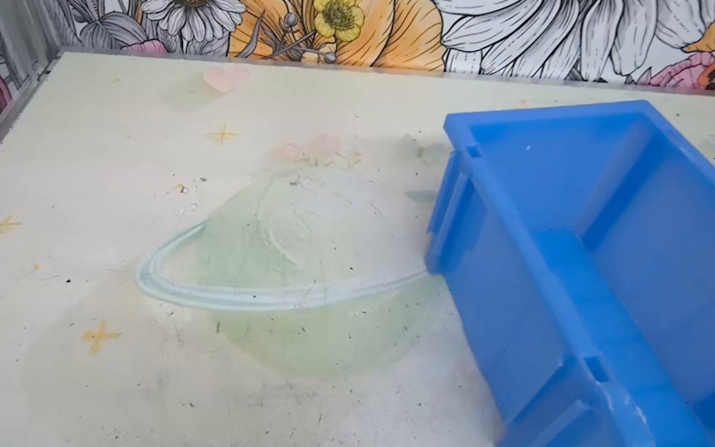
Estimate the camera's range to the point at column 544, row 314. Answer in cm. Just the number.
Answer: 24
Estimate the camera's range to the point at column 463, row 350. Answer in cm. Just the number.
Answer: 33
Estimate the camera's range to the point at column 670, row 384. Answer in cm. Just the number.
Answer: 33
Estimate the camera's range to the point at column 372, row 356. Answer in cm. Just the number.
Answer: 32
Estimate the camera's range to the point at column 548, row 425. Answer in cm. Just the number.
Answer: 23
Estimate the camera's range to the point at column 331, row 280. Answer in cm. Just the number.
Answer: 36
